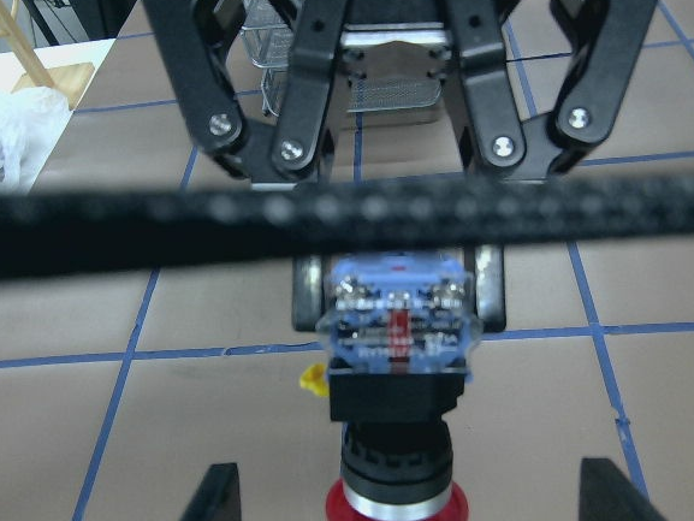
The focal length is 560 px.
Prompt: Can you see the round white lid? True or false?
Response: false

Prompt: camera to the button distance pls
[m] Answer in a sentence.
Response: The button has a depth from the camera of 0.206 m.

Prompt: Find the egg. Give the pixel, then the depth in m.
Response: I can't answer that: there isn't an egg in the photo.

Prompt: In this photo, does pixel [60, 154] lie less than 2 m from the point the shot was taken from? True or false?
Response: true

